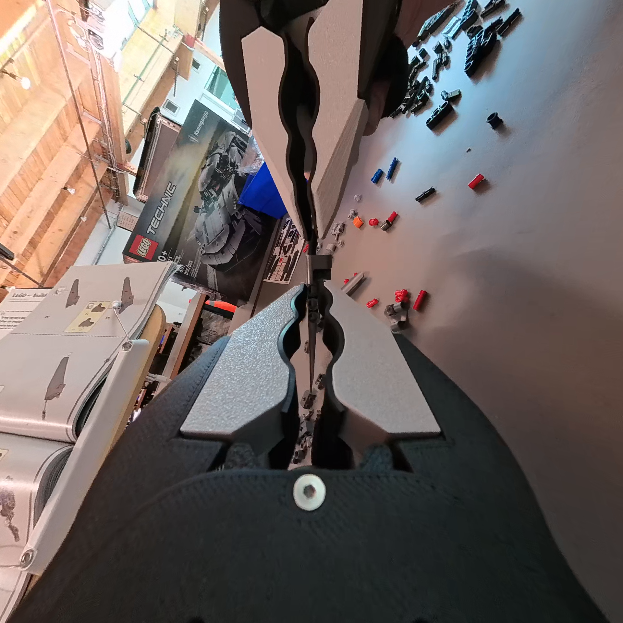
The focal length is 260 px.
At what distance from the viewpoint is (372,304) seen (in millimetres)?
235

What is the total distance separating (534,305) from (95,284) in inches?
20.32

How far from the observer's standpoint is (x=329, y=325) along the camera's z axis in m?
0.101

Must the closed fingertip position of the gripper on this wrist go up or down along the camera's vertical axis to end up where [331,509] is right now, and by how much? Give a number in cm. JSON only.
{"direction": "down", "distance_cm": 5.1}

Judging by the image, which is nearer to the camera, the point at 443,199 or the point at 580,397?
the point at 580,397

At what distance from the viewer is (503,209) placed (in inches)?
6.60

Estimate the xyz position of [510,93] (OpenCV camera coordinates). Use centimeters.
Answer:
(14.8, -16.3, 19.5)

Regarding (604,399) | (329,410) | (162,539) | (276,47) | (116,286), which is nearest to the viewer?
(162,539)

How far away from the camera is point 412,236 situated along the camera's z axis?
23.0 centimetres

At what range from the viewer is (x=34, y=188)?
4.429 metres

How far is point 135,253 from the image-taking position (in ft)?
1.677

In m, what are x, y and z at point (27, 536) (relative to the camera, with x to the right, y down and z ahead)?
(-0.250, 0.198, 0.230)

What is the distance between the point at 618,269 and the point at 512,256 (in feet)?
0.146

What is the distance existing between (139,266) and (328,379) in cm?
43.1

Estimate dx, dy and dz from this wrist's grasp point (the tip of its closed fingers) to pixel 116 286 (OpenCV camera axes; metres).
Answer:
(-0.288, -0.021, 0.234)

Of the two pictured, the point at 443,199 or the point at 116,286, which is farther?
the point at 116,286

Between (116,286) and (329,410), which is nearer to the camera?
(329,410)

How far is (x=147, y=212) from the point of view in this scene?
1.717ft

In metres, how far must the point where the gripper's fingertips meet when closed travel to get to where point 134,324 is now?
0.294

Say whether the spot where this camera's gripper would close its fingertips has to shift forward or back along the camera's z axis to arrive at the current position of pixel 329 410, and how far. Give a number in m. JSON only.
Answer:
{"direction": "back", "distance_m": 0.079}

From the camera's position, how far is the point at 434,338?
17.6cm

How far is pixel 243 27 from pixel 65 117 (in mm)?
6715

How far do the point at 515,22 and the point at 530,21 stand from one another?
1.8cm

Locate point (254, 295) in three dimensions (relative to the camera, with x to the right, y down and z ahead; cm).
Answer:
(-13.0, -3.7, 59.9)

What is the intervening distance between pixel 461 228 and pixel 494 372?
0.106 meters

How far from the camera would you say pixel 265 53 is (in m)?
0.129

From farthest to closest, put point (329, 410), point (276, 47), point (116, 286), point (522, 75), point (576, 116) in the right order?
point (116, 286) → point (522, 75) → point (576, 116) → point (276, 47) → point (329, 410)
